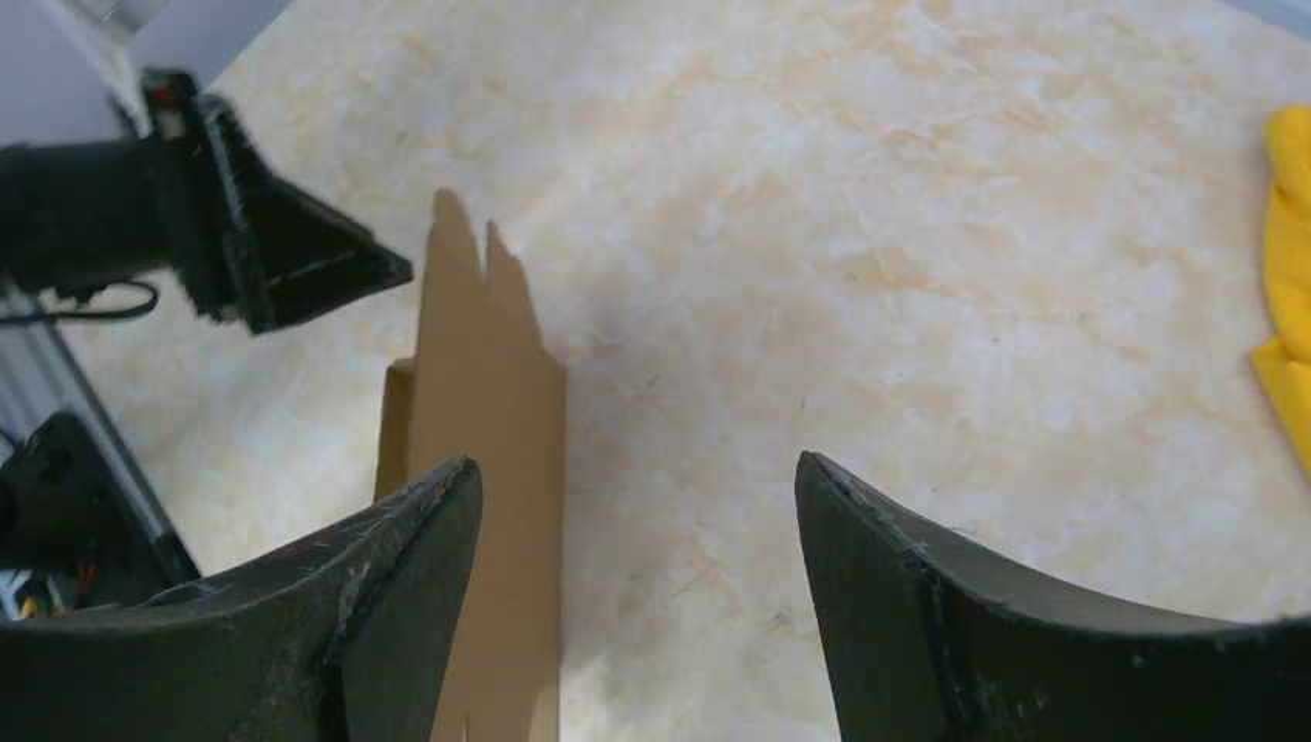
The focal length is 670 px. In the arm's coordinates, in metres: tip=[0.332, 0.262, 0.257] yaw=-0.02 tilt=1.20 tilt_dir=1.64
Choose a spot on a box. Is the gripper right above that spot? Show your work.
Box: at (475, 393)
Going straight down, the gripper lands at: (742, 547)
Gap right in the image ~ -0.095 m
Gap up in the image ~ 0.054 m
Image right, in the arm's axes = (cos(yaw), sin(yaw)) = (cos(-0.02), sin(-0.02)) = (1.000, -0.020)
Image up, in the arm's axes = (-sin(yaw), cos(yaw)) = (0.020, 1.000)
Move = gap right * image right + gap up * image up = -0.095 * (1.000, -0.020) + 0.054 * (0.020, 1.000) = (-0.094, 0.056) m
Goal = tip + move = (0.332, 0.262) + (-0.094, 0.056) = (0.238, 0.318) m
Length of the move = sqrt((-0.094)**2 + 0.056**2) = 0.109 m
Lined up (within 0.02 m)? 0.109 >= 0.02, so no
